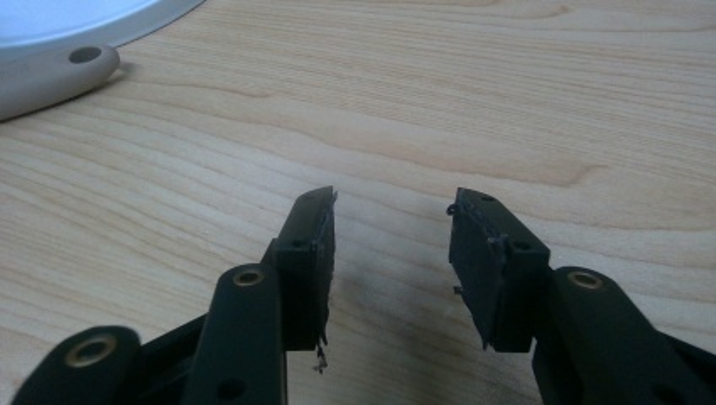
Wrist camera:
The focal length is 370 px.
Give the depth of pixel 250,184 relative to the camera. Give it in meters. Number only.

0.140

Depth of pixel 586,255 from the viewer? Give it in meters. Number only.

0.116

So how far away from us is pixel 254,112 in this picture? Give it in meters. Number only.

0.160

farther from camera: pixel 103,73 than pixel 593,304?

Yes.

